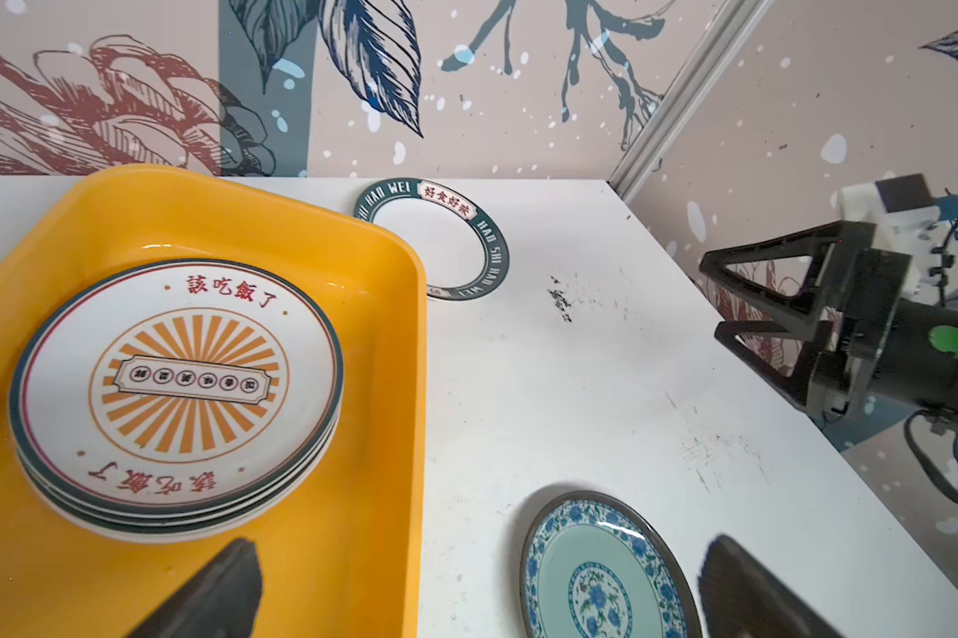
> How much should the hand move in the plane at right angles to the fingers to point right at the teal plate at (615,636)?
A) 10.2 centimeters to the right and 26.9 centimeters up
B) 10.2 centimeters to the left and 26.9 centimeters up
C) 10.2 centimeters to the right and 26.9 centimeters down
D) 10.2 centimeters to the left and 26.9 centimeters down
C) 10.2 centimeters to the right and 26.9 centimeters down
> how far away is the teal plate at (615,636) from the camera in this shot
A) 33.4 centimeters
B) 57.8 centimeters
A) 33.4 centimeters
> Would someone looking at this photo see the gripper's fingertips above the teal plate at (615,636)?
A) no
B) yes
B) yes
